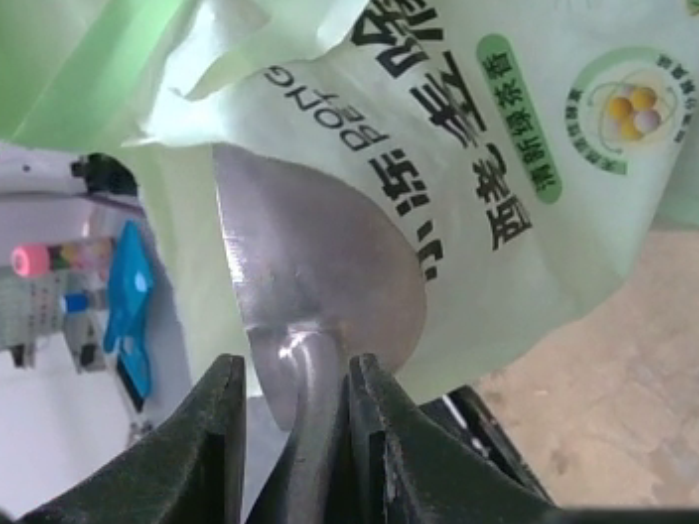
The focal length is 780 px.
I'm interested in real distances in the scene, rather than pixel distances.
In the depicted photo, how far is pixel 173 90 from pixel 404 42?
66mm

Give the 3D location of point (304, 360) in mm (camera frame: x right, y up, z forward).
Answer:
(-9, -19, 149)

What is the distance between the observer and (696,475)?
37.0 centimetres

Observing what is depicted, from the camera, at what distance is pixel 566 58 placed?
0.802 feet

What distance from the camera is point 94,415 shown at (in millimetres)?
2888

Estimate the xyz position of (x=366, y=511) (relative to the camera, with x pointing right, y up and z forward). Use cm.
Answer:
(0.2, -3.6, 11.2)

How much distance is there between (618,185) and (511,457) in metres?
0.26

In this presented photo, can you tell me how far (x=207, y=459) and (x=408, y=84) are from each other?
14.0 centimetres

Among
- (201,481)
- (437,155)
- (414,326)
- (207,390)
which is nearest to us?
(201,481)

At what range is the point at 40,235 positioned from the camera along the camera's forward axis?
1.27m

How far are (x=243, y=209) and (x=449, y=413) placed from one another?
1.240 feet

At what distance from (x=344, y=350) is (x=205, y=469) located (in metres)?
0.07

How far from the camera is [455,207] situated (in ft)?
0.67

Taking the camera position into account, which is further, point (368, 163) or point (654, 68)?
point (654, 68)

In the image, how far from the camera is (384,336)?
0.17 meters

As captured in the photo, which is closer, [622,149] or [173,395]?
[622,149]

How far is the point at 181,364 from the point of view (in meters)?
0.90

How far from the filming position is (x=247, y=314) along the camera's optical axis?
16.1cm

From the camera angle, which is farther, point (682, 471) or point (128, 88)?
point (682, 471)

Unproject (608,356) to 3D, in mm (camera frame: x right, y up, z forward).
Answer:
(132, -49, 406)

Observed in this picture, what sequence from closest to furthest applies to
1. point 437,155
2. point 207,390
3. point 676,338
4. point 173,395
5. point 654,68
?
point 207,390
point 437,155
point 654,68
point 676,338
point 173,395

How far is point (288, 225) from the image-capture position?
16.4 cm

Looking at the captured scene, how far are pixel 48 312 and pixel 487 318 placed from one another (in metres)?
1.46
